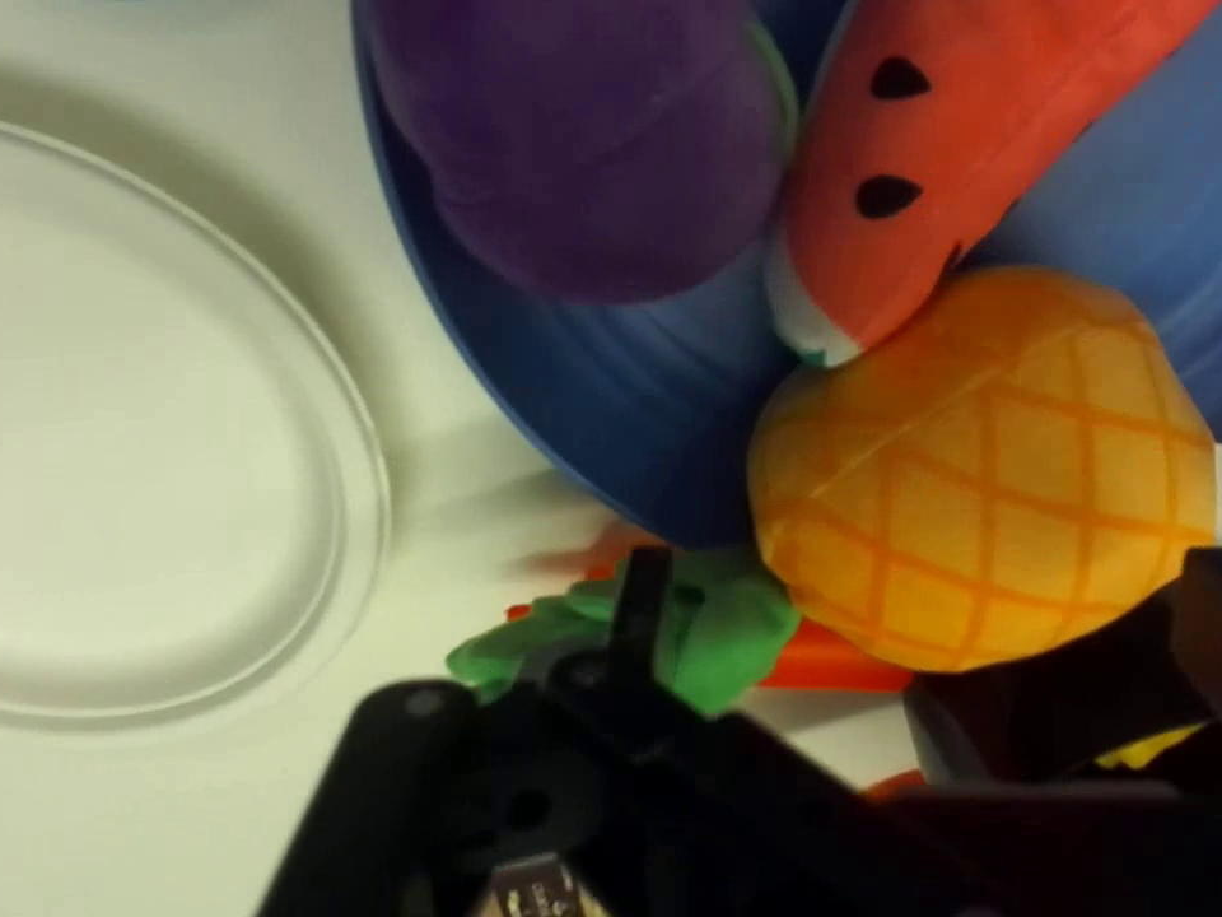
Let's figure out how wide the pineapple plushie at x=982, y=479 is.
3.7 in
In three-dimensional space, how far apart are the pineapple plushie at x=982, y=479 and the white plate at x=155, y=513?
8.5 in
